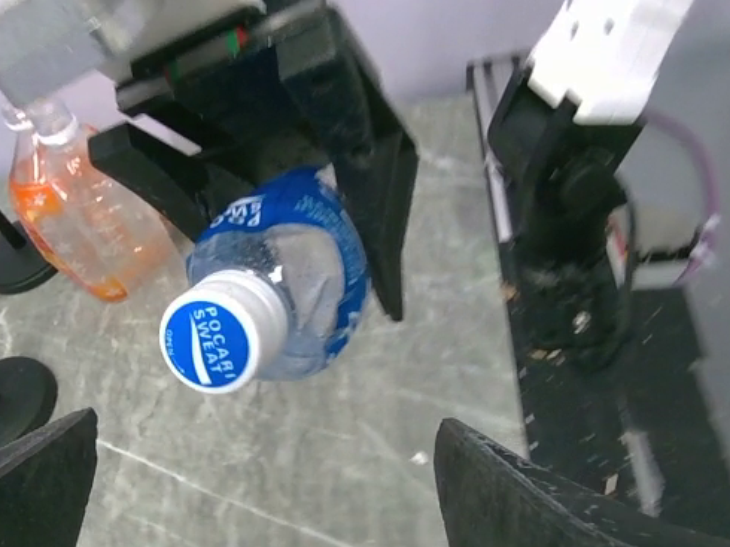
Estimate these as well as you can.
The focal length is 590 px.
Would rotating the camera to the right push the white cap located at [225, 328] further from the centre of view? yes
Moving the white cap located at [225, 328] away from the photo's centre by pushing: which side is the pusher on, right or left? right
